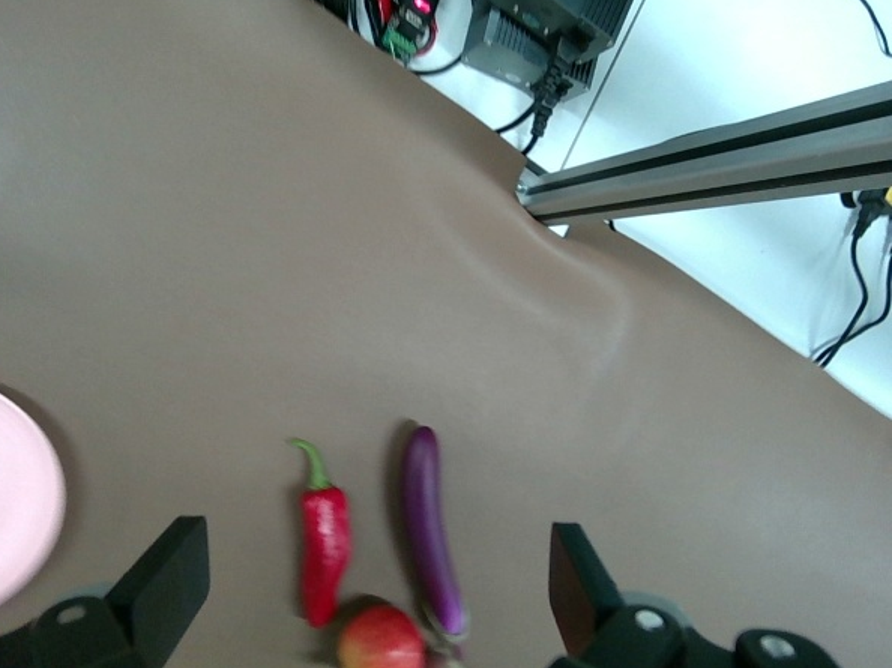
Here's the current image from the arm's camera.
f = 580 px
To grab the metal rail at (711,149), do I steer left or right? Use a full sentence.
To grasp the metal rail at (711,149), the jaws have to slide right.

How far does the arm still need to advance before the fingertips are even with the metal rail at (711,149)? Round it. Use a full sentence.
Counting only the direction the gripper points, the metal rail at (711,149) is ahead of the jaw tips by 20cm.

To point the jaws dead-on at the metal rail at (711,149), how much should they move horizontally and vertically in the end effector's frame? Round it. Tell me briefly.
It's 19cm to the right and 16cm up.

